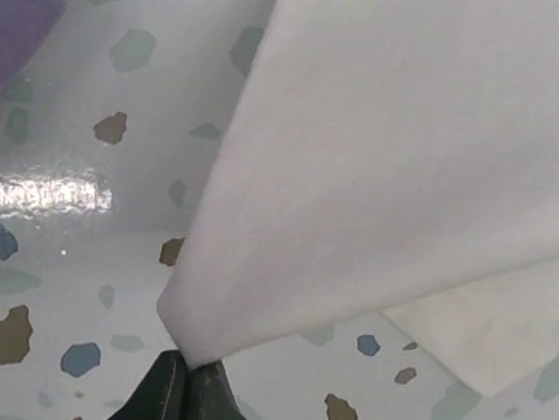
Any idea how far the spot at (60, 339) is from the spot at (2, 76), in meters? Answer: Looks like 0.103 m.
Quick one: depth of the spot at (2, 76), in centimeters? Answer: Maybe 13.6 cm.
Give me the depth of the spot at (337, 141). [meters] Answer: 0.193 m or so.
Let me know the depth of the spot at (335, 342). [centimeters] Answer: 22.3 cm.
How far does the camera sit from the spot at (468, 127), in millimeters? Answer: Roughly 196 mm.
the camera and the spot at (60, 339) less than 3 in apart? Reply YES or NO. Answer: NO
